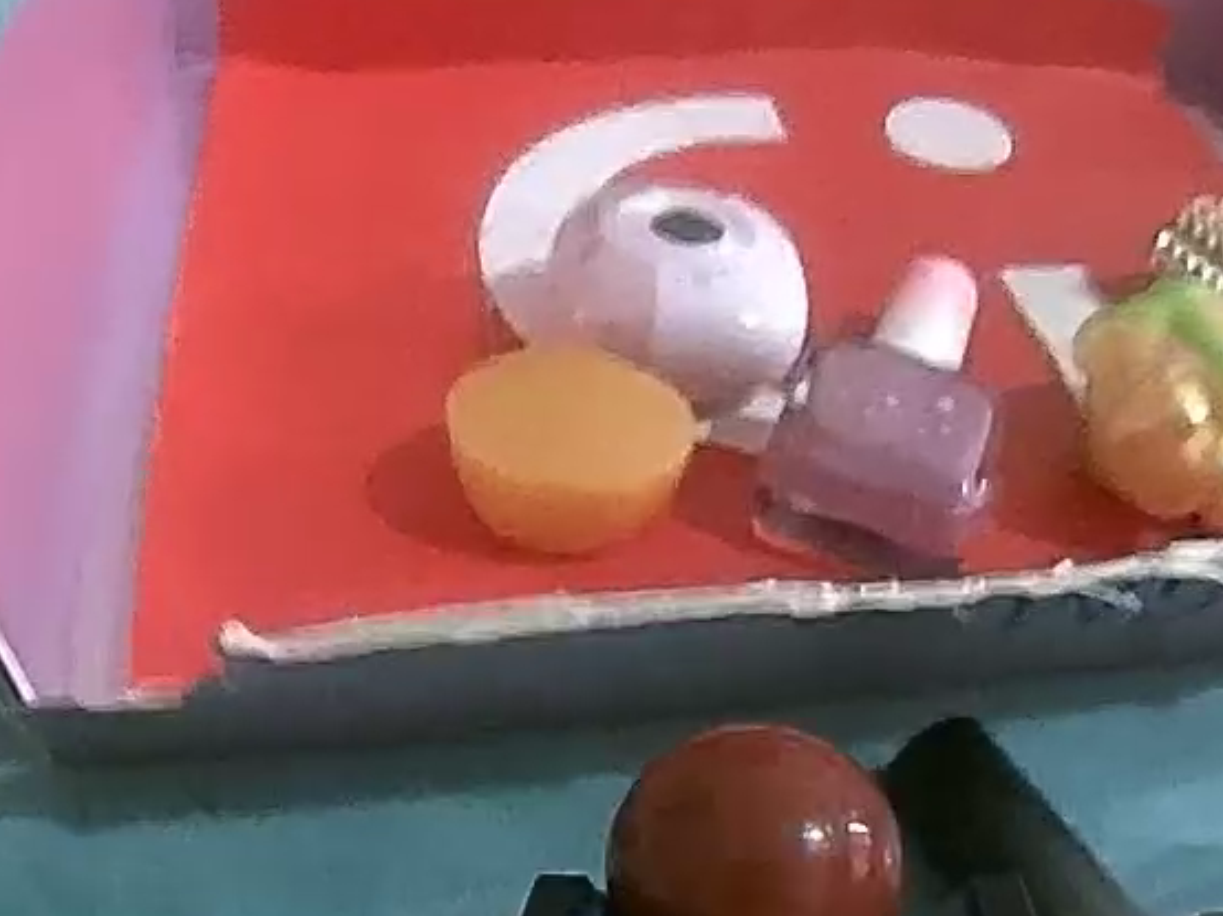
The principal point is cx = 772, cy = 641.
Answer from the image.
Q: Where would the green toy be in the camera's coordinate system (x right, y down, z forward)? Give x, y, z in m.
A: (0.068, -0.024, 0.210)
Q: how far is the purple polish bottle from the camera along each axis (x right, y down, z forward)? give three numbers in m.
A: (0.017, -0.019, 0.205)
